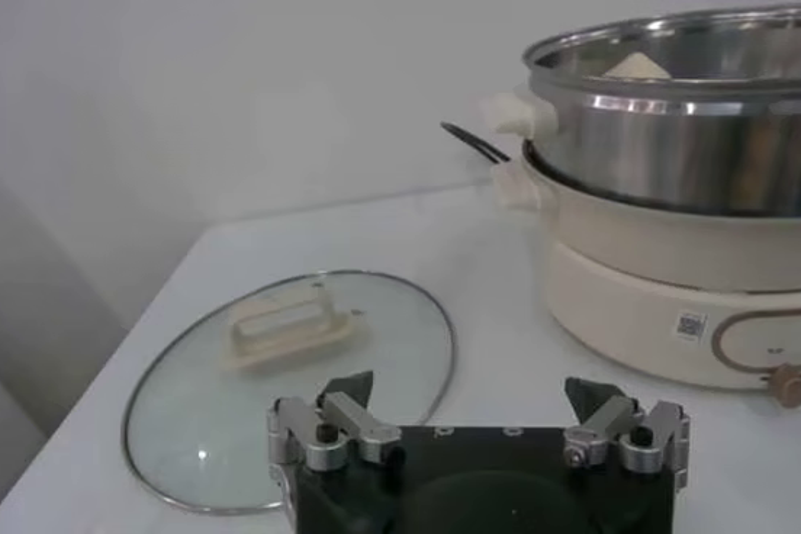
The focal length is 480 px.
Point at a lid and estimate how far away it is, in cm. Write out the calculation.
Location: (341, 322)
Edge pixels: (134, 472), (435, 300)
Size in pixels = sqrt((435 - 134)^2 + (472 - 300)^2) = 347 px
Physical size ≈ 27.4 cm
Depth = focal length * physical size / size in pixels = 480 * 27.4 / 347 = 37.9 cm
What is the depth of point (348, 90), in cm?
62.0
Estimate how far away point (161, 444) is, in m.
0.350
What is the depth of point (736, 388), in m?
0.332
